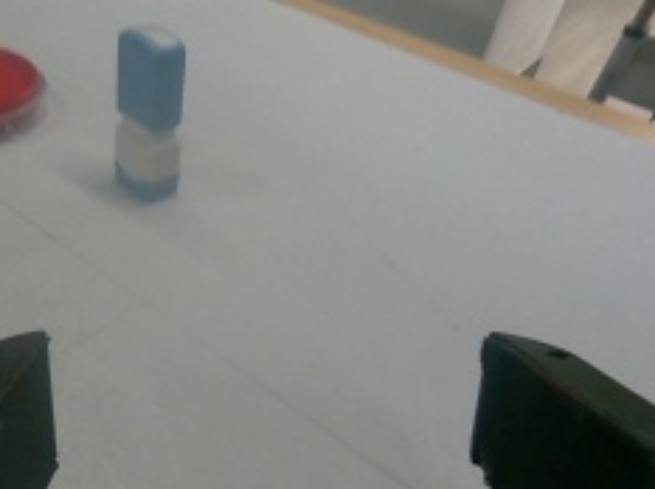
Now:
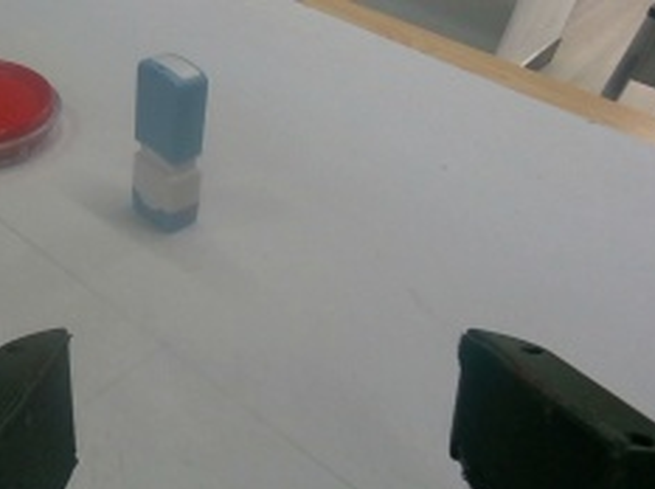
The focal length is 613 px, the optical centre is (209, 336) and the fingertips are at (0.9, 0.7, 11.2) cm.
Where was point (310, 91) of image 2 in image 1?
[292, 79]
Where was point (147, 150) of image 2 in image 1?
[128, 121]
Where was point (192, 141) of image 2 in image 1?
[171, 110]
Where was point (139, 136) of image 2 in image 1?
[120, 107]
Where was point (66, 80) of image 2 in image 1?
[53, 67]
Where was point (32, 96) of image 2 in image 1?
[17, 77]
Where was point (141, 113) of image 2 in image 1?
[122, 84]
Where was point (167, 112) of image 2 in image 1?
[146, 80]
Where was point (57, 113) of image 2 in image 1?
[42, 94]
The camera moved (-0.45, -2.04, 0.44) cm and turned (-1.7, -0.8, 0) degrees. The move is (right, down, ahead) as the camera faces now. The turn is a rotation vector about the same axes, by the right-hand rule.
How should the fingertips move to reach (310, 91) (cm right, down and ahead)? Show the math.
In image 1: (292, 79)
Lens distortion: small
With the camera's turn undone = (292, 79) rotated by (1.7, 0.8, 0) degrees = (302, 57)
Shift in y = 57 - 91 = -34 px
Pixels from centre = 57 - 336 = -279 px
Depth = (focal length * move down - pixels from centre * move ahead) / shift = (613 * (-2.04) - (-279) * 0.44) / (-34) = (-1250.52 - (-122.76)) / (-34) = -1127.76 / (-34) = 33.2 cm
Right of the camera = (x - centre x) * depth / focal length = (310 - 209) * 33.2 / 613 = 5.5 cm
Down from the camera = (y - centre y) * depth / focal length = (91 - 336) * 33.2 / 613 = -13.3 cm
From the fingertips = (right, down, depth) - fingertips = (5.5, -13.3, 33.2) - (0.9, 0.7, 11.2) = (4.6, -14.0, 22.0) cm
Between the fingers? no
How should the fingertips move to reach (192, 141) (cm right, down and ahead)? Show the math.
In image 1: (171, 110)
Lens distortion: small
With the camera's turn undone = (171, 110) rotated by (1.7, 0.8, 0) degrees = (179, 89)
Shift in y = 89 - 141 = -52 px
Pixels from centre = 89 - 336 = -247 px
Depth = (focal length * move down - pixels from centre * move ahead) / shift = (613 * (-2.04) - (-247) * 0.44) / (-52) = (-1250.52 - (-108.68)) / (-52) = -1141.84 / (-52) = 22.0 cm
Right of the camera = (x - centre x) * depth / focal length = (192 - 209) * 22.0 / 613 = -0.6 cm
Down from the camera = (y - centre y) * depth / focal length = (141 - 336) * 22.0 / 613 = -7.0 cm
From the fingertips = (right, down, depth) - fingertips = (-0.6, -7.0, 22.0) - (0.9, 0.7, 11.2) = (-1.5, -7.7, 10.8) cm
Between the fingers? no
